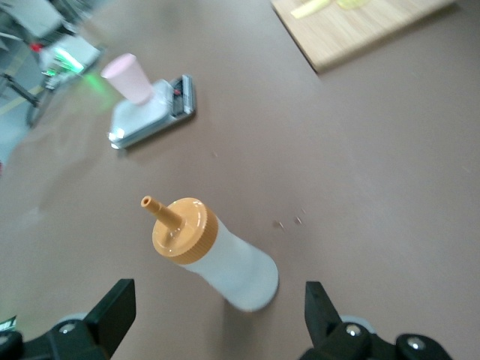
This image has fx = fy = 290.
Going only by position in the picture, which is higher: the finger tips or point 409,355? the finger tips
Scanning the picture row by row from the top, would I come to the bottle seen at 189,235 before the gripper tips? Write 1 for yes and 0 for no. 1
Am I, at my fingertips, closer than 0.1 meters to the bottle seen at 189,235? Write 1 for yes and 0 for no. 1
